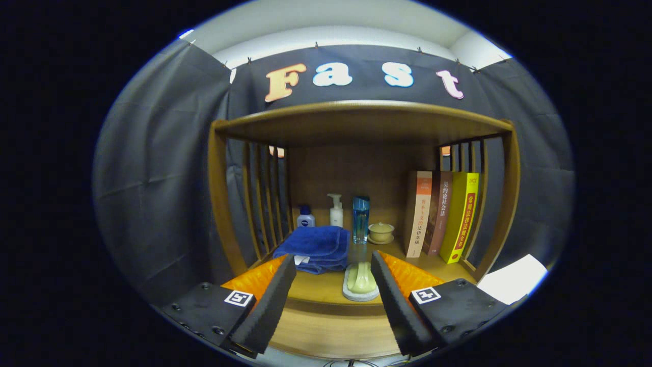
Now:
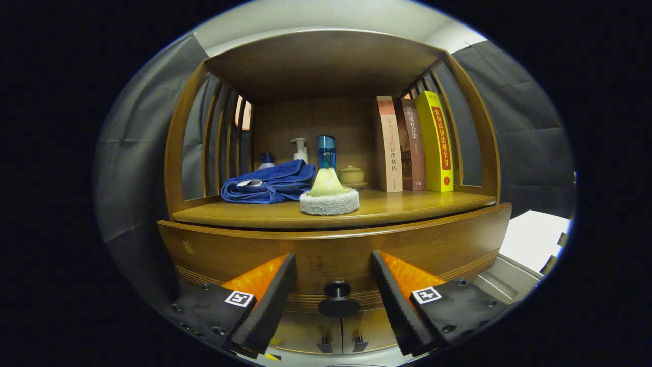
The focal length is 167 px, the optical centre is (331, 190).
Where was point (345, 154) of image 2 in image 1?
[377, 208]
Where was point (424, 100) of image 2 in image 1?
[463, 183]
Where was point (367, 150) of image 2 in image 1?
[398, 206]
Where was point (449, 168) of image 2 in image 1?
[461, 248]
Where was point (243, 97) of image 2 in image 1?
[274, 146]
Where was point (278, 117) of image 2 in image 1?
[313, 165]
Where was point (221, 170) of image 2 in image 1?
[266, 233]
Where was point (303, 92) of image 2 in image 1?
[340, 142]
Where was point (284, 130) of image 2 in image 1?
[321, 181]
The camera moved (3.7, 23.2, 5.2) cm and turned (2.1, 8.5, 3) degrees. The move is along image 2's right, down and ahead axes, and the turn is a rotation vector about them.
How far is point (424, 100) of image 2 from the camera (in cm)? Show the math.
Same point in image 1: (463, 183)
Lens distortion: too large to triangulate
Estimated depth ≈ 31.2 cm
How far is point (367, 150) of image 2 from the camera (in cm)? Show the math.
Same point in image 1: (398, 206)
Lens distortion: too large to triangulate
Estimated depth ≈ 55.5 cm
